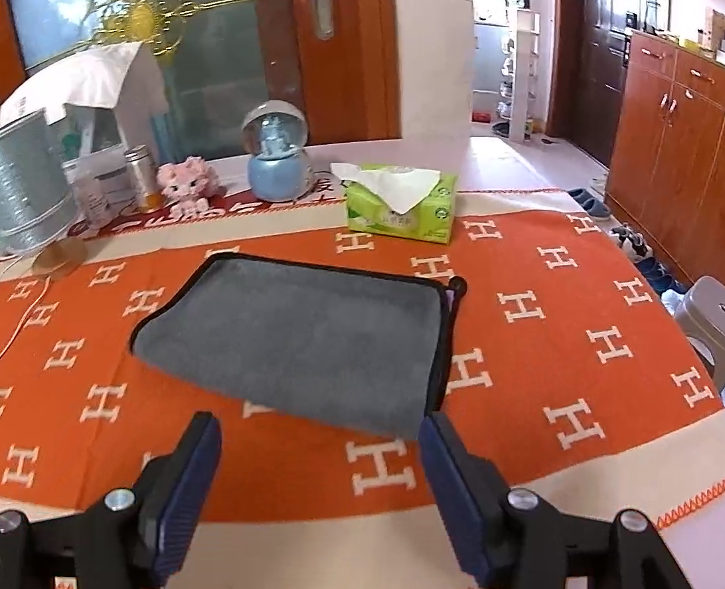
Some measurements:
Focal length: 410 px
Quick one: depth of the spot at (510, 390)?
Maybe 13.3 in.
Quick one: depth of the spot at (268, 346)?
Maybe 14.4 in.
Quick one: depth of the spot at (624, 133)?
Maybe 68.0 in.
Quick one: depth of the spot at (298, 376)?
Maybe 13.2 in.
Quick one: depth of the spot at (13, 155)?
Maybe 14.0 in.
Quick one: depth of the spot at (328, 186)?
Maybe 25.0 in.
